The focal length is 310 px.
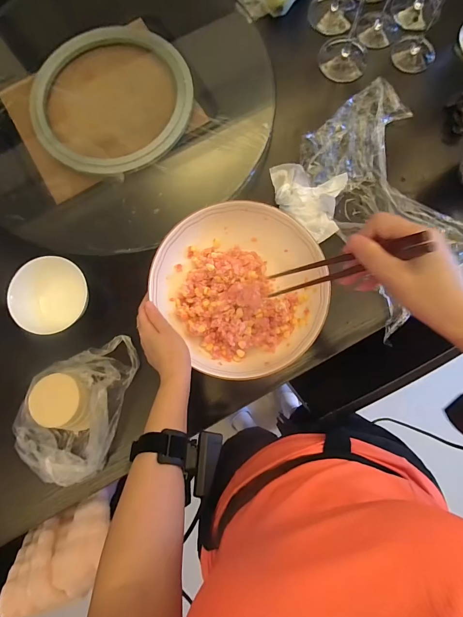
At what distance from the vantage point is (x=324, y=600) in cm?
17.0

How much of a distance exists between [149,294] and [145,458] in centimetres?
21.8

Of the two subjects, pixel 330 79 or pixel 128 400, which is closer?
pixel 128 400

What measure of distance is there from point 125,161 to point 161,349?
1.173ft

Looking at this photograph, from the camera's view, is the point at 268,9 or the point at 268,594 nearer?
the point at 268,594

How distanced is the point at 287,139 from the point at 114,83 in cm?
34.8

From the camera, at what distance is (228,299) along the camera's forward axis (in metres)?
0.466

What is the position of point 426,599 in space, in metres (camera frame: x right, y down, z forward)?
(0.100, 0.148, 0.157)

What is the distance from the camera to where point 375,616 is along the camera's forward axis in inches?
6.25

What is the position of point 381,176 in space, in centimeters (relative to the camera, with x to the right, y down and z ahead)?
(25.9, -22.9, 53.2)

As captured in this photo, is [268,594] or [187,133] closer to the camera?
[268,594]

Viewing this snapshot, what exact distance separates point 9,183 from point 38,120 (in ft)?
0.415

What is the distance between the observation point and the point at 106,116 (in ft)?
1.893

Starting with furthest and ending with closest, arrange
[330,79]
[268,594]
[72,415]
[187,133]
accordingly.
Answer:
[330,79]
[187,133]
[72,415]
[268,594]

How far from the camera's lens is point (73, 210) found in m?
0.519

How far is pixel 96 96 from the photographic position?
1.904 feet

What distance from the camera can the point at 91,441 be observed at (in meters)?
0.468

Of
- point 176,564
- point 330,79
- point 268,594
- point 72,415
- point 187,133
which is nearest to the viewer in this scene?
point 268,594

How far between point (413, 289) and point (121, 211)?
0.456m

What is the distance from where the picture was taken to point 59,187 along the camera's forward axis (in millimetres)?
553

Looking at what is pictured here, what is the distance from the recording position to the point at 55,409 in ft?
1.499

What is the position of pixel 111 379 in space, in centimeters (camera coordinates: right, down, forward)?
(-18.6, 11.0, 47.9)

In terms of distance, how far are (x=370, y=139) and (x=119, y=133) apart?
0.455m
